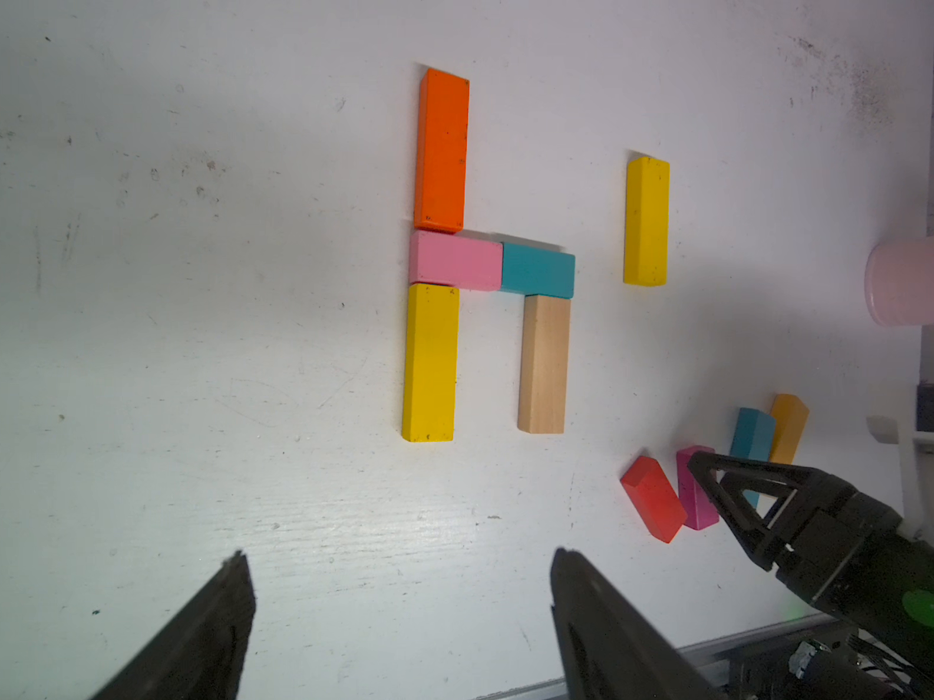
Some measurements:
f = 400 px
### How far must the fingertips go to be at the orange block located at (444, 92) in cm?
24.6

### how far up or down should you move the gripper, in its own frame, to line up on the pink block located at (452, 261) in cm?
up 2.4

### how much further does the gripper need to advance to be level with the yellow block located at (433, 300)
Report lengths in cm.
16.2

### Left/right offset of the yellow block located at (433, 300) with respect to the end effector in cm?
right 1.4

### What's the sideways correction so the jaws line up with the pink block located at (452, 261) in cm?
right 2.6

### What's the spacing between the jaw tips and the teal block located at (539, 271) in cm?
21.4

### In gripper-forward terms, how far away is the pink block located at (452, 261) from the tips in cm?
17.6

